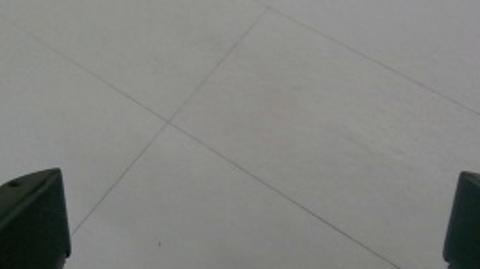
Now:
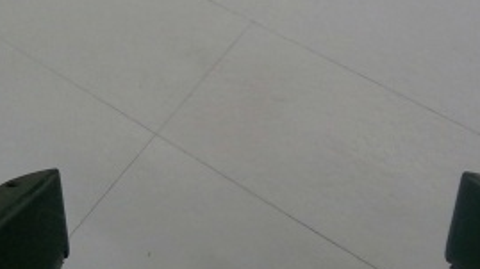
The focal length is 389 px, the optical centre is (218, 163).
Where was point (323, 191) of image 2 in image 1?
[339, 183]
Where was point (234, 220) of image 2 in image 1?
[247, 211]
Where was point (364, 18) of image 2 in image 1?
[386, 4]
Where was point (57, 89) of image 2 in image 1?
[69, 76]
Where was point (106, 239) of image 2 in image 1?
[117, 228]
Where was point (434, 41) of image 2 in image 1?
[459, 29]
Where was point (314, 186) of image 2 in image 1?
[330, 178]
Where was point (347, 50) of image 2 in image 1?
[366, 37]
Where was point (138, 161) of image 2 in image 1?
[150, 149]
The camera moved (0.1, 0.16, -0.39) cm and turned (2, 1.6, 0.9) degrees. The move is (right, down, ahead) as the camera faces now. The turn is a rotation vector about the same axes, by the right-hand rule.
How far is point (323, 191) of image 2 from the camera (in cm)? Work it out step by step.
In image 1: (339, 183)
Lens distortion: small
Corrected for the turn = (339, 183) rotated by (-2, -1.6, -0.9) degrees = (328, 195)
Disparity in x = 328 - 323 = 5 px, too small to triangulate
Estimated depth ~ 18.5 cm
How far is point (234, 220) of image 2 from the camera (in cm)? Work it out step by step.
In image 1: (247, 211)
Lens distortion: small
Corrected for the turn = (247, 211) rotated by (-2, -1.6, -0.9) degrees = (237, 224)
Disparity in y = 224 - 220 = 4 px, too small to triangulate
Estimated depth ~ 17.9 cm
